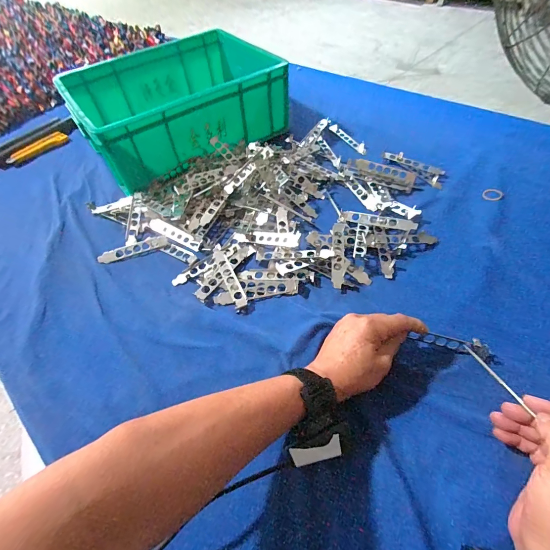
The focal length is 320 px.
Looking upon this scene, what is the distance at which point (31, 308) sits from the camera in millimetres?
492

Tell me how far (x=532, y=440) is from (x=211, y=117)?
0.679m

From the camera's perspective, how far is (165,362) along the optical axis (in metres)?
0.425

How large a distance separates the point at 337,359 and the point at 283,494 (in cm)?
14.6

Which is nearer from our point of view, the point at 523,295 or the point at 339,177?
the point at 523,295

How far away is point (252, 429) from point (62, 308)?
0.389 metres

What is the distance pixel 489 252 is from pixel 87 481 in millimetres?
550

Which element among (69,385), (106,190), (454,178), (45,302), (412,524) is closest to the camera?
(412,524)

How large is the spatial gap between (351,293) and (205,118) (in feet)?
1.452

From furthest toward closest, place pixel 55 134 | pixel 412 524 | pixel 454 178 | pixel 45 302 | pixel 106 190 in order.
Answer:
1. pixel 55 134
2. pixel 106 190
3. pixel 454 178
4. pixel 45 302
5. pixel 412 524

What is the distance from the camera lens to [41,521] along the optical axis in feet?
0.508

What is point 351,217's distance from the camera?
54.4 centimetres

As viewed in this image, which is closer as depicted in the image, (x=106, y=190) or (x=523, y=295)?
(x=523, y=295)

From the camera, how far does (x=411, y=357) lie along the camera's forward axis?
398 mm

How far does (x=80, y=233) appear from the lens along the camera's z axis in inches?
23.61

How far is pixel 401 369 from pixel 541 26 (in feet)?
2.355

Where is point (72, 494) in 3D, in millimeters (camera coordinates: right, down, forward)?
(-107, 115, 167)

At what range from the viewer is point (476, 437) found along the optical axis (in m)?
0.339

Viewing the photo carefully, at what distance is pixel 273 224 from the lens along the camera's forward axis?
0.553 m

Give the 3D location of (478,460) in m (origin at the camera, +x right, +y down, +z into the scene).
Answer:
(0.207, 0.189, 0.324)

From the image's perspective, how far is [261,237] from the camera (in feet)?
1.763

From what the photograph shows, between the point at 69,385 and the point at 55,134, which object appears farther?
the point at 55,134

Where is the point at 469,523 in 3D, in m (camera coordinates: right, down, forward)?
(0.177, 0.226, 0.289)
